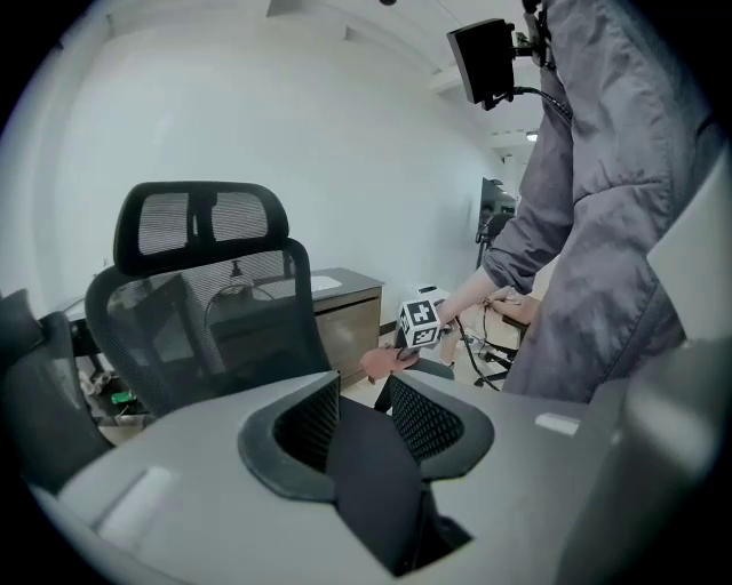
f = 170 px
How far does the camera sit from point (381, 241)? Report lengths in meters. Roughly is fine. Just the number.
1.46
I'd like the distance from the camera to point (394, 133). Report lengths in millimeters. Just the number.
1248
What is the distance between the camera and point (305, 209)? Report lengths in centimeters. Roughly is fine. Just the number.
107
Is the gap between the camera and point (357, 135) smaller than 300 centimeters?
Yes.
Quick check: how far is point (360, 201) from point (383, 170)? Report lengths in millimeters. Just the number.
377
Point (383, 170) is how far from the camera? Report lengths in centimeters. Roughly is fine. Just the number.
130
